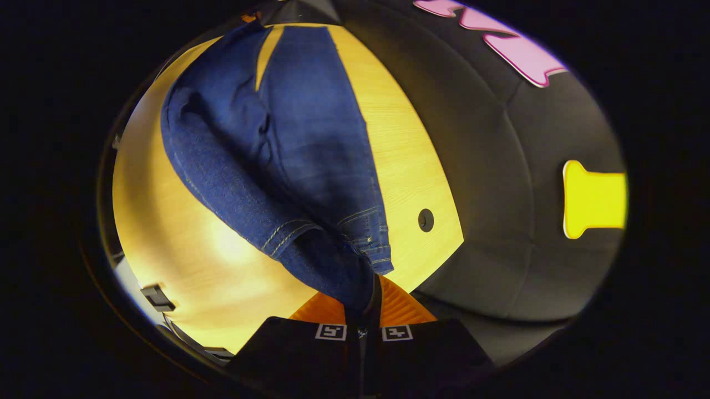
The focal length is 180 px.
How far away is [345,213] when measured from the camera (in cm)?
26.7

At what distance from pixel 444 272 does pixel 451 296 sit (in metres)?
0.096

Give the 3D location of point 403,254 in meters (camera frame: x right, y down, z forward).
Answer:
(0.096, 0.116, 0.337)

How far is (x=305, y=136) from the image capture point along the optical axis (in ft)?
0.798

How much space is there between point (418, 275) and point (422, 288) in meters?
0.244

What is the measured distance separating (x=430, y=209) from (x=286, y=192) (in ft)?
1.023

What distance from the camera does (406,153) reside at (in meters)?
0.358

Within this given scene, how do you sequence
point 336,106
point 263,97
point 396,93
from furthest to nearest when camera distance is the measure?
point 396,93, point 336,106, point 263,97

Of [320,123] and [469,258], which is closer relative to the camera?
[320,123]

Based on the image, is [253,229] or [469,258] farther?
[469,258]

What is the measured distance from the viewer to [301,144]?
24.0 cm

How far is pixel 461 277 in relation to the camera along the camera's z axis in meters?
0.400

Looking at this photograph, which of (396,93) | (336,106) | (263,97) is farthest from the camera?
(396,93)

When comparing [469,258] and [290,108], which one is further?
[469,258]

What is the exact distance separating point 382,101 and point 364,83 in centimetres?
6.4

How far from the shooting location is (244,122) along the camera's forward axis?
0.195 m

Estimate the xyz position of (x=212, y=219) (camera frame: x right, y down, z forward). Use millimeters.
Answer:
(-192, 23, 179)

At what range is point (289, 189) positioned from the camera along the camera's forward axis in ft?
0.733

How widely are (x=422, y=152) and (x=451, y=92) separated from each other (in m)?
0.180

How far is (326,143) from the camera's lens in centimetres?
26.1

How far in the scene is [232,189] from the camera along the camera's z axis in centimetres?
13.5

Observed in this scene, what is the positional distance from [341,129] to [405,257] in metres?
0.303

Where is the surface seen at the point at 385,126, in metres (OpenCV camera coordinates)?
(0.063, -0.186, 0.339)
